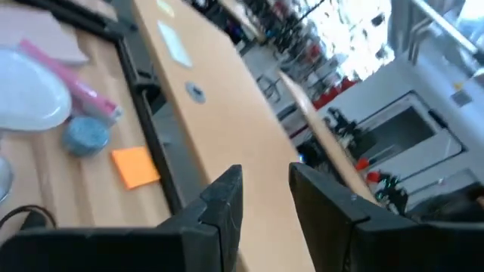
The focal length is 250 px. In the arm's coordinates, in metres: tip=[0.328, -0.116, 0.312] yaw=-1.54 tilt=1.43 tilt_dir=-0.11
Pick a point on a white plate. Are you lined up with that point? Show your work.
White plate: pixel (27, 86)
Where the gripper would land if it went straight down: below the picture
Error right in the picture ≈ -0.170 m
Error up in the picture ≈ 0.218 m
Picture right, in the arm's axes = (cos(yaw), sin(yaw)) = (cos(-1.54), sin(-1.54)) = (0.031, -1.000)
Picture up, in the arm's axes = (-sin(yaw), cos(yaw)) = (1.000, 0.031)
Move = error right × picture right + error up × picture up = -0.170 × (0.031, -1.000) + 0.218 × (1.000, 0.031) = (0.213, 0.177) m
Goal = tip + move = (0.328, -0.116) + (0.213, 0.177) = (0.541, 0.061) m
Distance to move = √(0.213² + 0.177²) = 0.277 m
Lined up (within 0.02 m)? 0.277 ≥ 0.02, so no
